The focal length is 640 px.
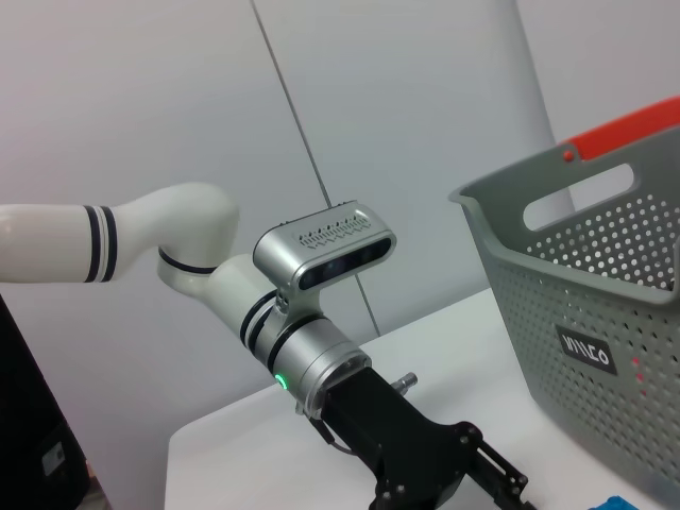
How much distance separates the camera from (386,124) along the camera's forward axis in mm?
774

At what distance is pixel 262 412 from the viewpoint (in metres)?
0.713

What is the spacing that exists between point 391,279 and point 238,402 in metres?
0.238

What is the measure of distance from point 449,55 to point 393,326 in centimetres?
33.9

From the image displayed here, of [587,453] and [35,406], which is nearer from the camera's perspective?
[587,453]

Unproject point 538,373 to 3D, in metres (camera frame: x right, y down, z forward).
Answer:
(0.141, 0.086, 0.475)

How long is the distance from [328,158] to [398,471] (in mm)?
459

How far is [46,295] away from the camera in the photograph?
0.725 m

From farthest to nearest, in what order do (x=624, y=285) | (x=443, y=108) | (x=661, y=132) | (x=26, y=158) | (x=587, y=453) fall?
(x=443, y=108), (x=26, y=158), (x=661, y=132), (x=587, y=453), (x=624, y=285)

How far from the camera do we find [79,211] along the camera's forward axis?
469mm

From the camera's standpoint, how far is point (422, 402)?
1.973ft

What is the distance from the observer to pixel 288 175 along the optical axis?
75.8 cm

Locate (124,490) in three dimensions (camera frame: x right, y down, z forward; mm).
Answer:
(-265, 280, 778)

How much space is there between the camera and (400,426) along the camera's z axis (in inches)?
15.87

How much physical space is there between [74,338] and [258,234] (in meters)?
0.238

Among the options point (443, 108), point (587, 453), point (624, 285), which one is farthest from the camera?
point (443, 108)

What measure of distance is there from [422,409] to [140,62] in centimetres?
46.7

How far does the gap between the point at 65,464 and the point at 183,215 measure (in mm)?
576

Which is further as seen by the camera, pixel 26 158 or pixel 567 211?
pixel 567 211

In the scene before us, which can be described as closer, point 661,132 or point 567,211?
point 661,132

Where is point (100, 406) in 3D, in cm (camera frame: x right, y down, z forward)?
(-28.7, 17.4, 75.7)

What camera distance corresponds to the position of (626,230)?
561mm

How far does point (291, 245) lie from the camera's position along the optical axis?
1.373 ft
